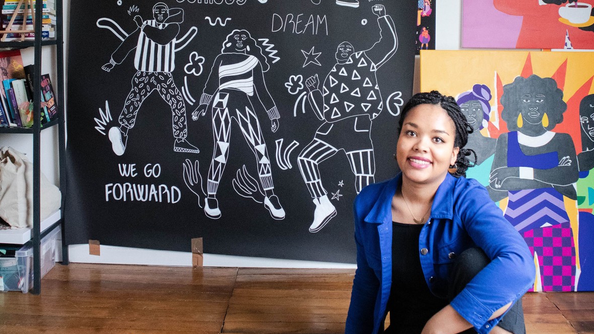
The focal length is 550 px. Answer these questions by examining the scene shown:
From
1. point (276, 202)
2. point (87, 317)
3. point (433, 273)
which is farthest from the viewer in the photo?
point (276, 202)

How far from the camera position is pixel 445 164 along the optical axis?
5.73 ft

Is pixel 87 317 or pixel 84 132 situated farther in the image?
pixel 84 132

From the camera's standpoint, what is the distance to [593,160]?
266 cm

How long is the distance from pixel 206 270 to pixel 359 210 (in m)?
1.35

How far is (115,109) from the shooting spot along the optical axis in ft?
9.47

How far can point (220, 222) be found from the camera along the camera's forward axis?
9.62ft

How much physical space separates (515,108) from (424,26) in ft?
1.99

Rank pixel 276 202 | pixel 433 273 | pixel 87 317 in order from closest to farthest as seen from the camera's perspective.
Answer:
1. pixel 433 273
2. pixel 87 317
3. pixel 276 202

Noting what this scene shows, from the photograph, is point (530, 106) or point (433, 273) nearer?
point (433, 273)

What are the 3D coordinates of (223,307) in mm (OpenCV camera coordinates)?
(-340, 652, 2563)

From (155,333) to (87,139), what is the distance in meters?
1.16

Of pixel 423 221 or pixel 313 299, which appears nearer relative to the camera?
pixel 423 221

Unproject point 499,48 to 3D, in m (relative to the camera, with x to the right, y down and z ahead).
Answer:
(1.01, -0.59, 2.73)

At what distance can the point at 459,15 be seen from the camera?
2735mm

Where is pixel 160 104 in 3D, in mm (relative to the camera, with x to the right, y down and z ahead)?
(-710, -322, 2865)

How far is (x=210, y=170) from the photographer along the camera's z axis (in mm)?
2891

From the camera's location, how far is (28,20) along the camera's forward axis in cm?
264

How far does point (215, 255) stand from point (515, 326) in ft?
5.82

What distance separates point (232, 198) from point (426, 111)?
1.42 metres

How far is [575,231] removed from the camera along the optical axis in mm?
2656

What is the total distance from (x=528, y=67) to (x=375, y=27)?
770 mm

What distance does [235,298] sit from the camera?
2657 mm
